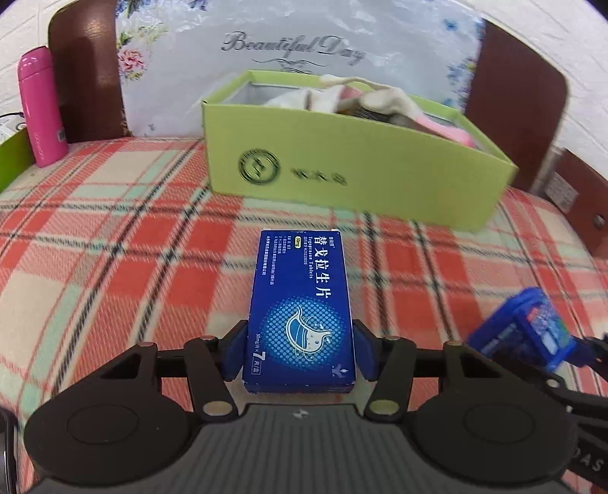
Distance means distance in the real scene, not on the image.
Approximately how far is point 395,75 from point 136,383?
15.23 inches

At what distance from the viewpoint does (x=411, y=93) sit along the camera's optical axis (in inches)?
12.01

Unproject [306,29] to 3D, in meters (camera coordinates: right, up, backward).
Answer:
(0.007, 0.270, -0.255)

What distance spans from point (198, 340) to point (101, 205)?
0.22m

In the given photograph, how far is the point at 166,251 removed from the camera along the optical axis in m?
0.20

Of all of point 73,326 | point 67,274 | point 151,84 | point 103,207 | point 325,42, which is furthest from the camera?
point 151,84

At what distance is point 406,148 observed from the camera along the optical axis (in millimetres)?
200

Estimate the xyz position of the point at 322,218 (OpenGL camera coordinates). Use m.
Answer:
(0.019, 0.033, -0.242)

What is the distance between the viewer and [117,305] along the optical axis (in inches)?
6.37

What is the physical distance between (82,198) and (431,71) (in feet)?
1.45

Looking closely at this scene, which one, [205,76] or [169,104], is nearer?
[205,76]

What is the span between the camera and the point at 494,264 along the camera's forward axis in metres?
0.23

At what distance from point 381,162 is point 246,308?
0.501 feet

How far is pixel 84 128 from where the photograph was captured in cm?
33.0

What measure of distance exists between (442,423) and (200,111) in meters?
0.41

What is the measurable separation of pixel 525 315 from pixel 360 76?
0.32 m

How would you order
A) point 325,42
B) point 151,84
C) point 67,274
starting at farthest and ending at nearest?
point 151,84 → point 325,42 → point 67,274

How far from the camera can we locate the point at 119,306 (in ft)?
0.53

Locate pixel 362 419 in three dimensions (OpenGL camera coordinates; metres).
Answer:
(0.015, -0.038, -0.058)

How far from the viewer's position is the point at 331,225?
0.778ft

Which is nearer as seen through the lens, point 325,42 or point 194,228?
point 194,228

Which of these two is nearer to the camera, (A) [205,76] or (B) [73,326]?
(B) [73,326]

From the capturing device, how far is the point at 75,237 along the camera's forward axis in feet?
0.64
